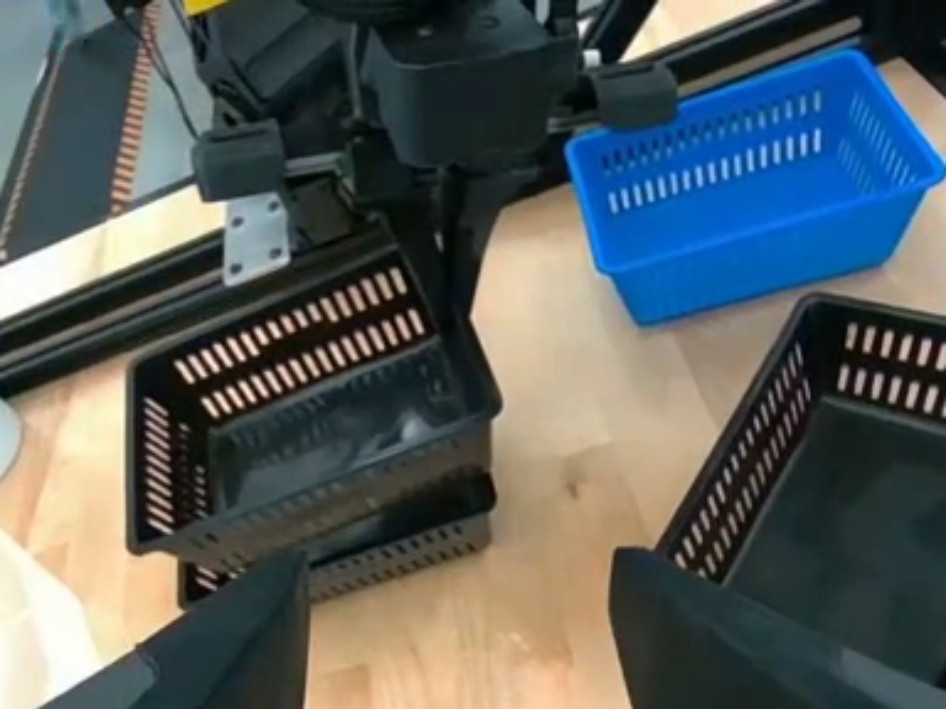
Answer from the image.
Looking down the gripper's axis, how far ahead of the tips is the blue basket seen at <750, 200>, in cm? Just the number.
37.9
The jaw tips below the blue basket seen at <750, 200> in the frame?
yes
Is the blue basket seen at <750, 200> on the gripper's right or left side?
right
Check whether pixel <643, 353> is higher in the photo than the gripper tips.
yes
